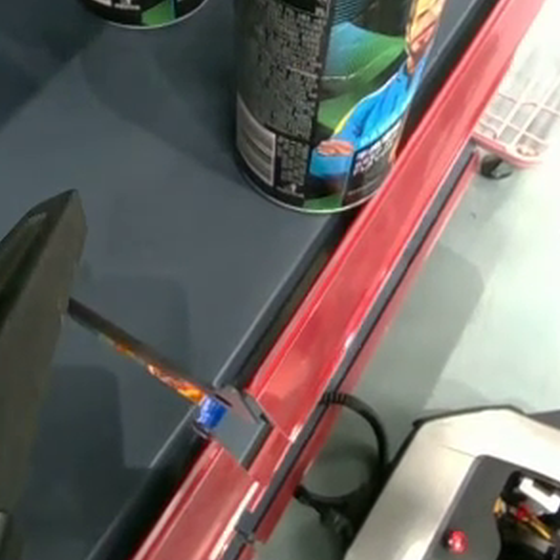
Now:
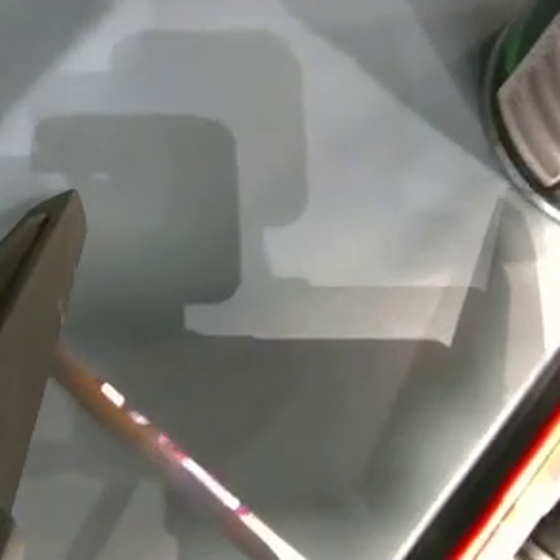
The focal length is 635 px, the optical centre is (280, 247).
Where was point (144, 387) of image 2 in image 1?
[72, 290]
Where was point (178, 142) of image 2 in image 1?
[87, 156]
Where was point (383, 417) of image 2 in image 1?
[222, 290]
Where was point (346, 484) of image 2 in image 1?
[203, 329]
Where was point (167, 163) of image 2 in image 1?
[80, 167]
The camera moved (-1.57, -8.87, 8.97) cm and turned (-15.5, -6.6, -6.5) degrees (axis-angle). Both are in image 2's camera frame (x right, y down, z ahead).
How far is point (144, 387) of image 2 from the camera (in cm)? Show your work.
In image 1: (72, 290)
Lens distortion: small
Corrected for the turn = (72, 290) rotated by (15.5, 6.6, 6.5) degrees = (153, 98)
Disparity in y = 98 - 387 = -289 px
Pixels from centre = 98 - 247 = -149 px
Depth = (focal length * move down - pixels from centre * move ahead) / disparity = (635 * (-8.87) - (-149) * 8.97) / (-289) = (-5632.45 - (-1336.53)) / (-289) = -4295.92 / (-289) = 14.9 cm
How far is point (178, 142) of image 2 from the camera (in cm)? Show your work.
In image 1: (87, 156)
Lens distortion: small
Corrected for the turn = (87, 156) rotated by (15.5, 6.6, 6.5) degrees = (174, -45)
Disparity in y = -45 - 142 = -187 px
Pixels from centre = -45 - 247 = -292 px
Depth = (focal length * move down - pixels from centre * move ahead) / disparity = (635 * (-8.87) - (-292) * 8.97) / (-187) = (-5632.45 - (-2619.24)) / (-187) = -3013.21 / (-187) = 16.1 cm
